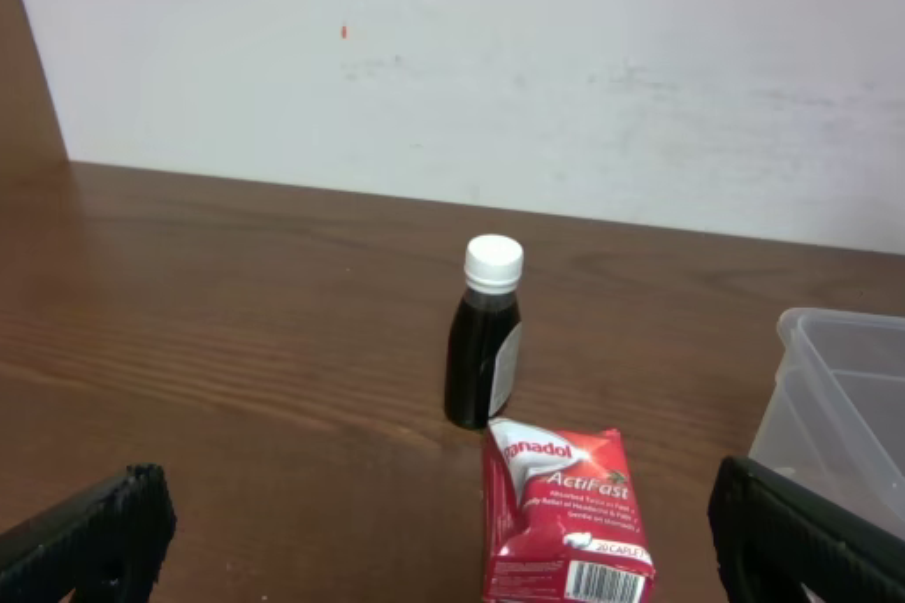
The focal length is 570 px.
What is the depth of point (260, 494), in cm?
29.6
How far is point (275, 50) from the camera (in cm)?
58.1
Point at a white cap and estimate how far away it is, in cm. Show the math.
Location: (496, 254)
Edges: (493, 234), (493, 292)
Apparent size = 292 - 234 = 58 px
True size: about 3.2 cm
Distance from the camera = focal length * true size / apparent size = 570 * 3.2 / 58 = 31.4 cm
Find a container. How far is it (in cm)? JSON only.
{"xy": [870, 435], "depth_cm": 21.2}
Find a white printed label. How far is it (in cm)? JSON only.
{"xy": [506, 354], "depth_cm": 32.1}
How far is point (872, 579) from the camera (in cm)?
6.2
